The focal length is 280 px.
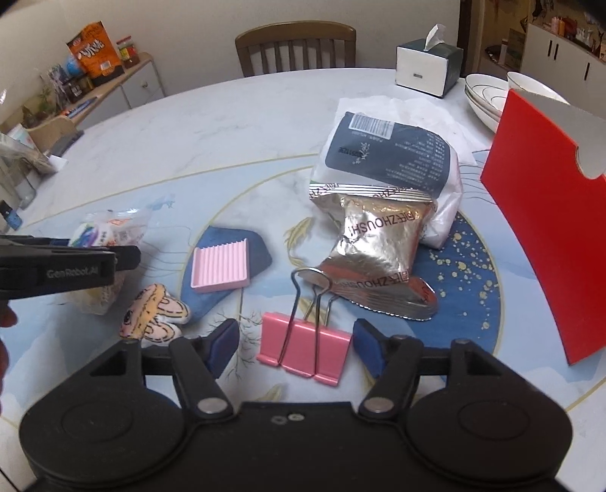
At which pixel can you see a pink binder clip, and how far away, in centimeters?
(307, 348), 15.0 centimeters

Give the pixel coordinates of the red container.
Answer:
(545, 227)

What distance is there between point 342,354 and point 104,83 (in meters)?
1.144

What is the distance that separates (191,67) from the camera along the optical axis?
0.900m

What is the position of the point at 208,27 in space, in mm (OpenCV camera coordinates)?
(-337, -883, 770)

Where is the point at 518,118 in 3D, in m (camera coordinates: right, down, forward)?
(0.184, -0.116, 0.158)

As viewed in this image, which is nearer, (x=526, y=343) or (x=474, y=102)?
(x=526, y=343)

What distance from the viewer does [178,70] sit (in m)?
0.903

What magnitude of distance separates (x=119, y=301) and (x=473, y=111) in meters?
0.516

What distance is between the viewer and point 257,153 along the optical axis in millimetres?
295

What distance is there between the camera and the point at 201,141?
0.330m

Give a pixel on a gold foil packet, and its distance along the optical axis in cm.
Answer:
(379,257), 15.7 cm

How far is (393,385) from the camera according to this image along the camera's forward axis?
6.4 cm

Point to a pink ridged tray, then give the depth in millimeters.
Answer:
[222,265], 206 millimeters

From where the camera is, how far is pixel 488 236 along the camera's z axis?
7.98 inches

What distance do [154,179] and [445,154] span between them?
303 millimetres

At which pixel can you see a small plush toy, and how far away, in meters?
(155, 314), 0.162 meters

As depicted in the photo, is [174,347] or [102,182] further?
[102,182]

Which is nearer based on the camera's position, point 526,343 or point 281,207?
point 526,343

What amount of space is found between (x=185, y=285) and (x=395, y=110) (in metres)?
0.326

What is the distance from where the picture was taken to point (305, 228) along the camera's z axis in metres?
0.225

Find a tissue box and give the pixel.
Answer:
(428, 64)

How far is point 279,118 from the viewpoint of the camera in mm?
339
